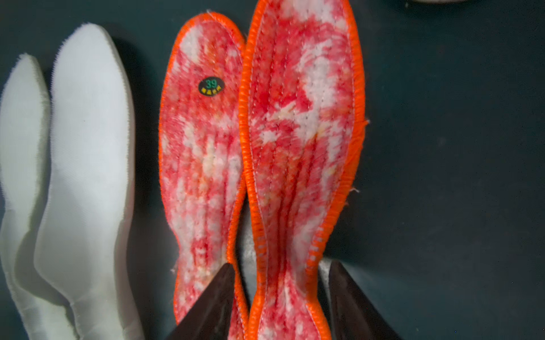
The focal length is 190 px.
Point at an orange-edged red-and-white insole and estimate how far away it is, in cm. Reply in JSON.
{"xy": [301, 83], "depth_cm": 10.5}
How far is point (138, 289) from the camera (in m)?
0.161
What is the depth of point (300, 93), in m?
0.104
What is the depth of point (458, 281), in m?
0.108
